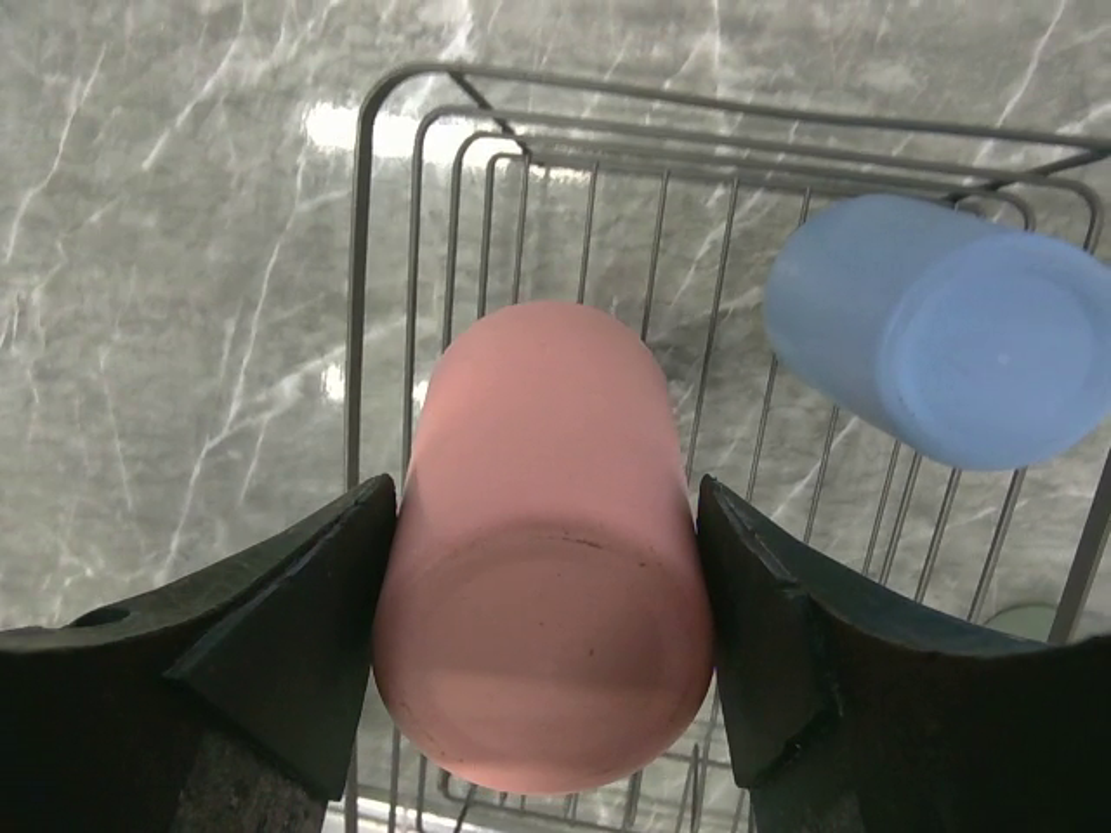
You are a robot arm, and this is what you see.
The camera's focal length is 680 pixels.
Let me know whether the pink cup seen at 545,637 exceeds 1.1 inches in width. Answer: yes
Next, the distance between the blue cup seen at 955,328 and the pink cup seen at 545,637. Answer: approximately 5.0 inches
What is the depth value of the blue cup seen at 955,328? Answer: approximately 6.6 inches
